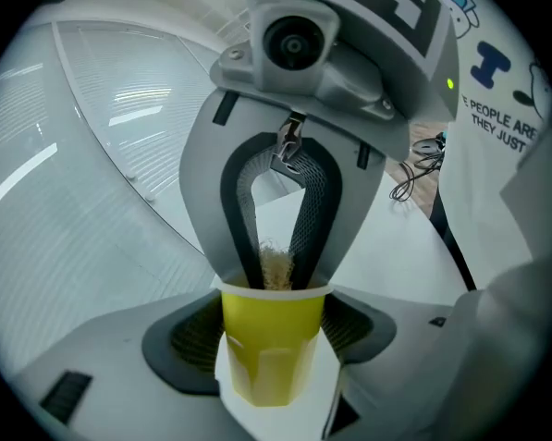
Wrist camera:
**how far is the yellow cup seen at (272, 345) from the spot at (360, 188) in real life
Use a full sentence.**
distance from the spot at (360, 188) to the yellow cup seen at (272, 345) is roughly 103 millimetres

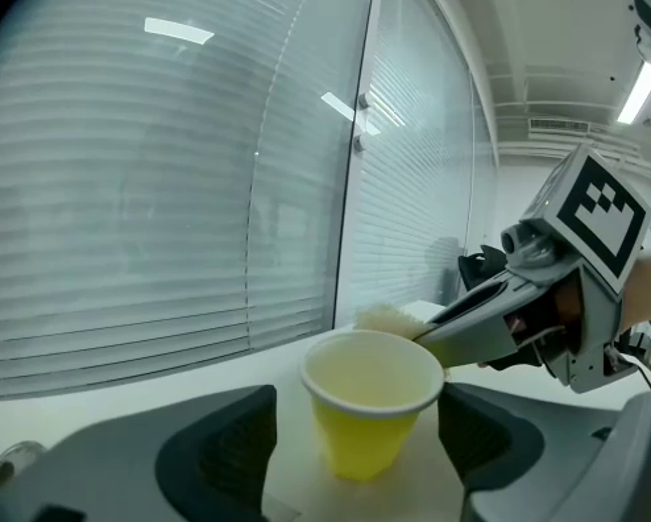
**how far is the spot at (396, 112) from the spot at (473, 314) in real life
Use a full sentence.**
distance from the spot at (473, 314) to the spot at (396, 112) is roughly 518 millimetres

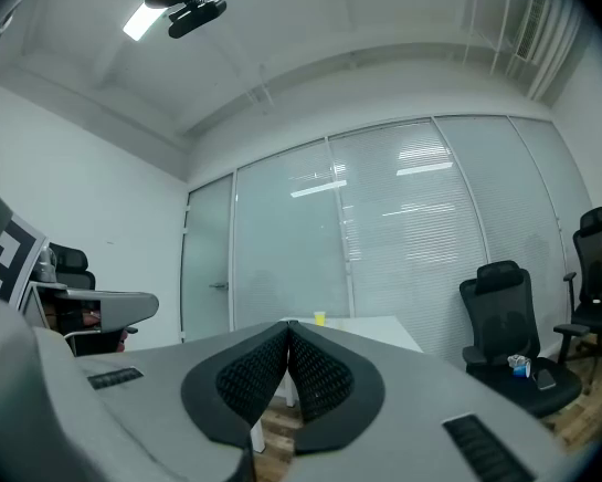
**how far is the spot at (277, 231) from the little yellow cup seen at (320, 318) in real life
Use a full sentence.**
distance from the little yellow cup seen at (320, 318) to the spot at (277, 231) is roughly 763 millimetres

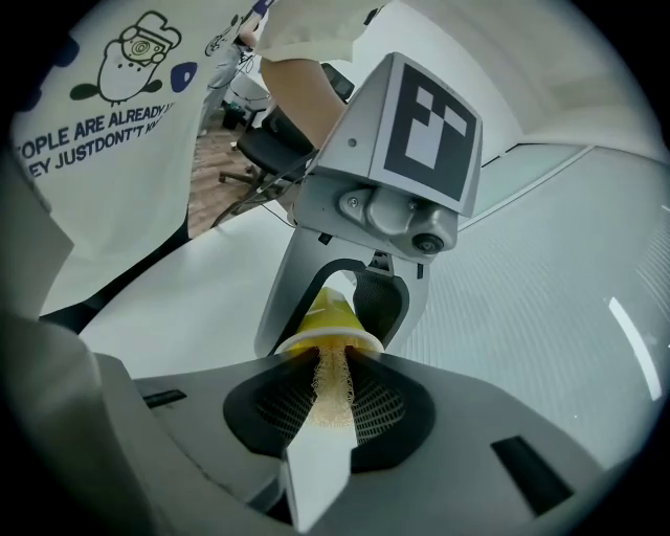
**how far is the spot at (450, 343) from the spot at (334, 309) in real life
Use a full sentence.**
distance from the spot at (334, 309) to the spot at (450, 343) is roughly 495 millimetres

